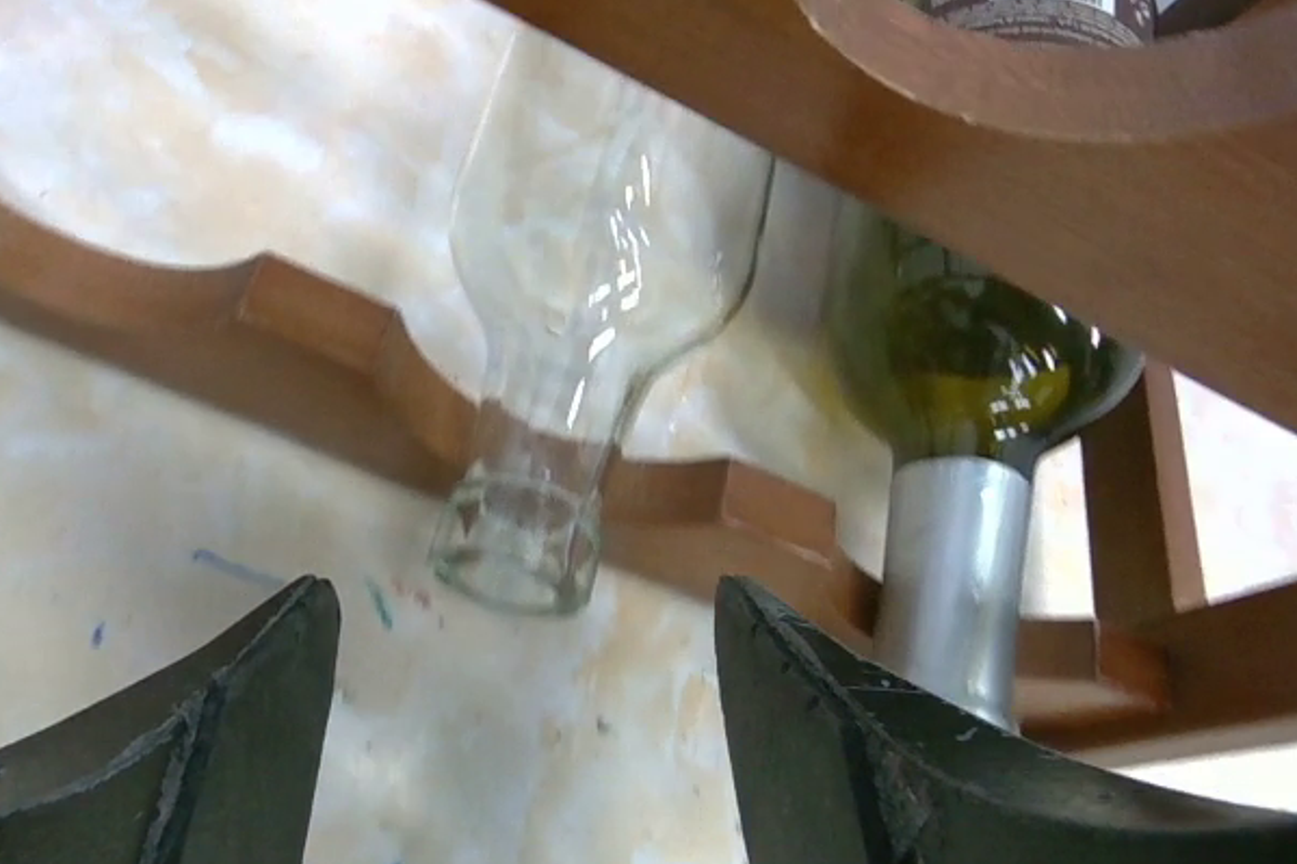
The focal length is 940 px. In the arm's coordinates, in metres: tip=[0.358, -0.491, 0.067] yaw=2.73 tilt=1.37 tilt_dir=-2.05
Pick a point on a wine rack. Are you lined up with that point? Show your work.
Wine rack: pixel (1256, 113)
Spot straight below the gripper: (447, 681)
Error right in the image ≈ 0.042 m
Error up in the image ≈ 0.022 m
Image right, in the arm's axes = (cos(yaw), sin(yaw)) = (cos(2.73), sin(2.73)) = (-0.916, 0.400)
Image up, in the arm's axes = (-sin(yaw), cos(yaw)) = (-0.400, -0.916)
Move = error right × image right + error up × image up = 0.042 × (-0.916, 0.400) + 0.022 × (-0.400, -0.916) = (-0.047, -0.003) m
Target = tip + move = (0.358, -0.491) + (-0.047, -0.003) = (0.311, -0.494) m
Length of the move = √((-0.047)² + (-0.003)²) = 0.047 m
Lined up (within 0.02 m)? 0.047 ≥ 0.02, so no
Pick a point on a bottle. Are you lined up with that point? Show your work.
Bottle: pixel (977, 373)
Spot straight below the gripper: (447, 681)
Error right in the image ≈ 0.104 m
Error up in the image ≈ 0.065 m
Image right, in the arm's axes = (cos(yaw), sin(yaw)) = (cos(2.73), sin(2.73)) = (-0.916, 0.400)
Image up, in the arm's axes = (-sin(yaw), cos(yaw)) = (-0.400, -0.916)
Move = error right × image right + error up × image up = 0.104 × (-0.916, 0.400) + 0.065 × (-0.400, -0.916) = (-0.121, -0.018) m
Target = tip + move = (0.358, -0.491) + (-0.121, -0.018) = (0.237, -0.509) m
Length of the move = √((-0.121)² + (-0.018)²) = 0.122 m
Lined up (within 0.02 m)? 0.122 ≥ 0.02, so no
